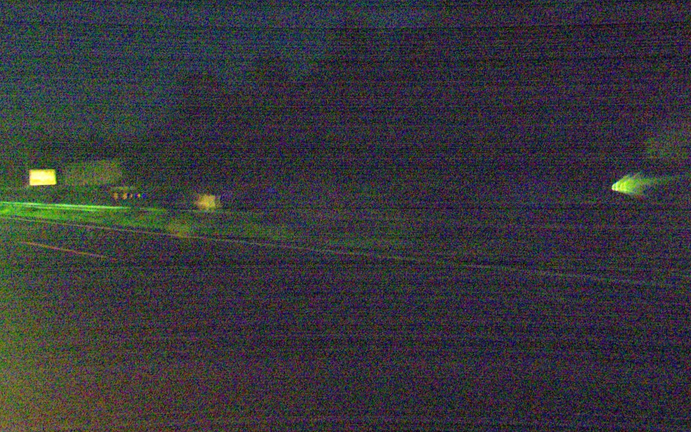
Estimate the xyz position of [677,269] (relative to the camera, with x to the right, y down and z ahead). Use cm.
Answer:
(582, 90, 919)

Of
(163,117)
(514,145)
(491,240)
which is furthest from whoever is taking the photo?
(163,117)

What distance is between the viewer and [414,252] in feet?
40.6

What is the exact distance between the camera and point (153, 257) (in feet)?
39.4

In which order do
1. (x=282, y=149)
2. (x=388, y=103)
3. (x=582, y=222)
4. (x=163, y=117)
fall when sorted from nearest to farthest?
(x=582, y=222) < (x=388, y=103) < (x=282, y=149) < (x=163, y=117)

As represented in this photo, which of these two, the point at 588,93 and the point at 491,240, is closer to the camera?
the point at 491,240

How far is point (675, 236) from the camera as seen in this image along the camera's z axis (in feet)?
31.8

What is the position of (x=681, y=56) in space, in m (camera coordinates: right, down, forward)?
(18.97, -8.72, 28.89)

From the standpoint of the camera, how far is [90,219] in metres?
25.7

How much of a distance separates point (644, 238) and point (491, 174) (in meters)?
27.1

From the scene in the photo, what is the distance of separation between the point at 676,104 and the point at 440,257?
24.9 meters

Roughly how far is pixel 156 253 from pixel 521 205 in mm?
8441

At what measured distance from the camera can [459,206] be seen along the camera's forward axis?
13329 mm

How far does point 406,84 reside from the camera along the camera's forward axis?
48.5m

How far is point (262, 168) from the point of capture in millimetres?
55878

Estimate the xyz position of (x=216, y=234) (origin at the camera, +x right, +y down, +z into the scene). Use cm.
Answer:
(-440, 59, 1835)

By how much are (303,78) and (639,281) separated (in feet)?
172

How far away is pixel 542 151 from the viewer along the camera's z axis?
3492 centimetres

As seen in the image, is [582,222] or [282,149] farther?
[282,149]

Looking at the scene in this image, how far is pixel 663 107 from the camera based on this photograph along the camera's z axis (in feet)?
94.9

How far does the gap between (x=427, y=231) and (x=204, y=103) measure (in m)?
62.0

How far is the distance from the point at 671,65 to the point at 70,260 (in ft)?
101
